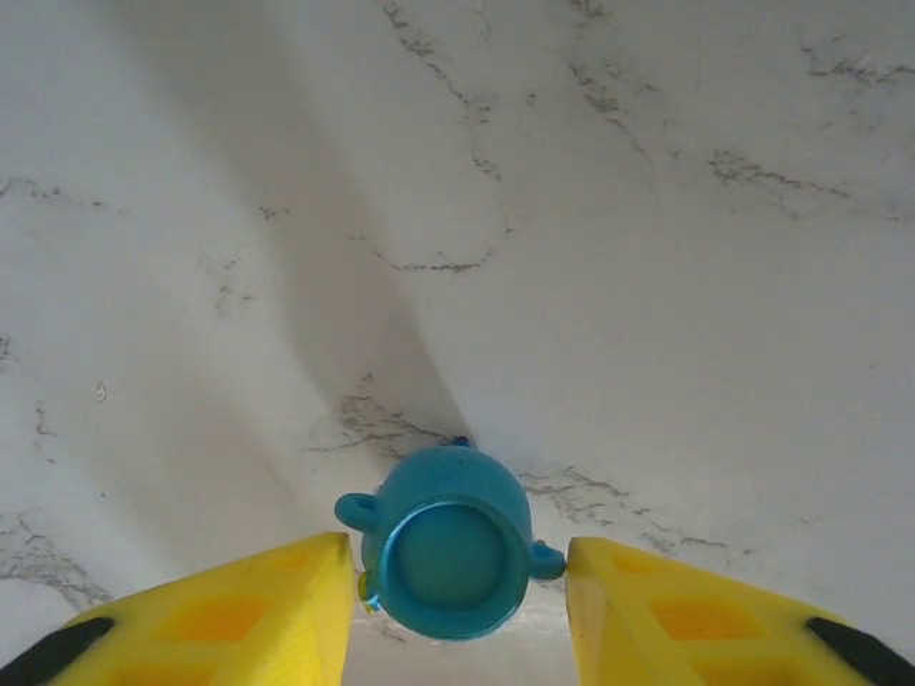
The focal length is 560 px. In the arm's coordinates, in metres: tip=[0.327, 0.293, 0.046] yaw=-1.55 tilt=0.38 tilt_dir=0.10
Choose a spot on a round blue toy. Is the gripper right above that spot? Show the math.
Round blue toy: pixel (452, 553)
Going straight down, the gripper lands at: (460, 564)
Offset right in the image ~ -0.001 m
Offset up in the image ~ 0.005 m
Image right, in the arm's axes = (cos(yaw), sin(yaw)) = (cos(-1.55), sin(-1.55)) = (0.021, -1.000)
Image up, in the arm's axes = (-sin(yaw), cos(yaw)) = (1.000, 0.021)
Move = offset right * image right + offset up * image up = -0.001 * (0.021, -1.000) + 0.005 * (1.000, 0.021) = (0.005, 0.001) m
New position = tip + move = (0.327, 0.293) + (0.005, 0.001) = (0.332, 0.294) m
Length of the move = sqrt(0.005**2 + 0.001**2) = 0.005 m
Lined up (within 0.02 m)? 0.005 < 0.02, so yes
